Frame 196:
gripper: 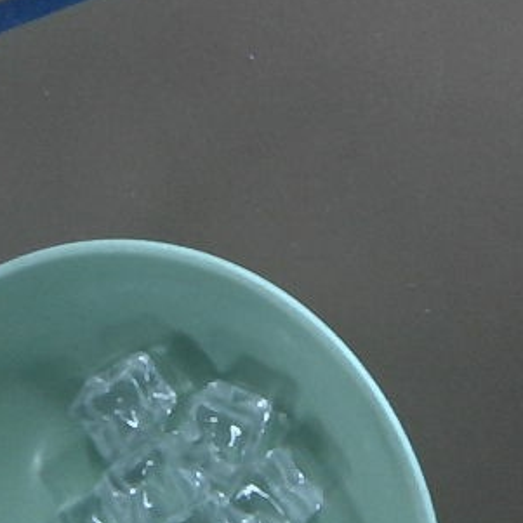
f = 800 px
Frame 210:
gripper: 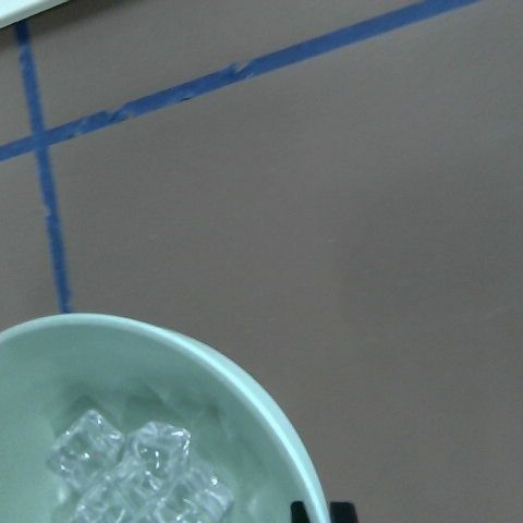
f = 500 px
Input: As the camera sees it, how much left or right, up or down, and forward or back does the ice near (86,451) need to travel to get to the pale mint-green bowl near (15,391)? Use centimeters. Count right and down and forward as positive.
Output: (-2.2, -2.4, -0.7)
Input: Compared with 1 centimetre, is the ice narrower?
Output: no
